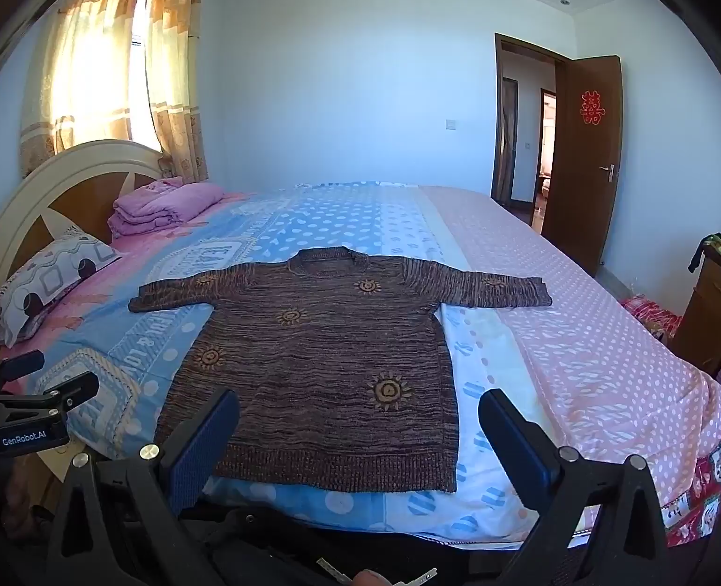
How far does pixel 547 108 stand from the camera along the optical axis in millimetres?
3124

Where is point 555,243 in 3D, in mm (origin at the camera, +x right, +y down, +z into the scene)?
(2005, -533, 2451)

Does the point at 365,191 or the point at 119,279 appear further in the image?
the point at 365,191

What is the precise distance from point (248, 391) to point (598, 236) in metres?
2.681

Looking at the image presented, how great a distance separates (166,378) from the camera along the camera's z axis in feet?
1.165

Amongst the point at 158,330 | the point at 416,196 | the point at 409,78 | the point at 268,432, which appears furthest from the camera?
the point at 409,78

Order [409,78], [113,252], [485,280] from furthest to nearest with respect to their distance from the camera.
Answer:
[409,78] > [113,252] > [485,280]

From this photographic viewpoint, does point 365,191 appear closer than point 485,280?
No

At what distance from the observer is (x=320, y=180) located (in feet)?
7.859

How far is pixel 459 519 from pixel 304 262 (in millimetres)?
591

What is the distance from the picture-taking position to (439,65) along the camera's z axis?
1832 mm

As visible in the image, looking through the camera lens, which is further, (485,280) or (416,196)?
(416,196)

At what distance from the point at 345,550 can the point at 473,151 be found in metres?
2.717

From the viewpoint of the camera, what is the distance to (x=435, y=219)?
3.156 ft

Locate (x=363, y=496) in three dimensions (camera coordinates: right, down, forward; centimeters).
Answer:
(0.4, 21.3, 24.9)

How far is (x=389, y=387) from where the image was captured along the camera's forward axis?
350mm

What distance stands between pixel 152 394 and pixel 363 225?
2.454 feet

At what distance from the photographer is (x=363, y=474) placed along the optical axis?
264mm

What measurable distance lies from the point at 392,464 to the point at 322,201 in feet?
3.694

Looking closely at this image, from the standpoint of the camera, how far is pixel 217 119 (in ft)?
6.746

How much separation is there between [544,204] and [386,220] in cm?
437.7

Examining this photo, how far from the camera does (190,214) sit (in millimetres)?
1143

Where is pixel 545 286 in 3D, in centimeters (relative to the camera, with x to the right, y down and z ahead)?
(38.4, -1.7, 51.0)
